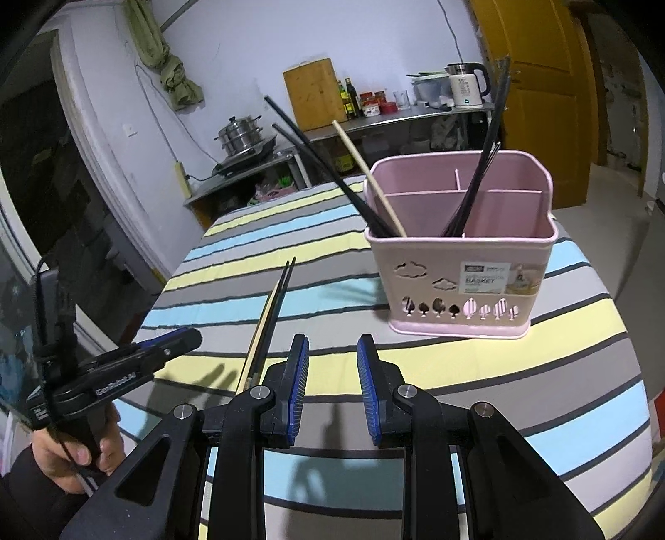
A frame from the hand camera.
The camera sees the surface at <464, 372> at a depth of 18.7 centimetres.
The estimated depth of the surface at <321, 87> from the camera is 120.0 centimetres.
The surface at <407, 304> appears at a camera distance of 21.9 centimetres.
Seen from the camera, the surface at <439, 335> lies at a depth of 22.2 centimetres.
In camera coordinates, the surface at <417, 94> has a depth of 117.2 centimetres.
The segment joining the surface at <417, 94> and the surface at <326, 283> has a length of 148.7 centimetres.
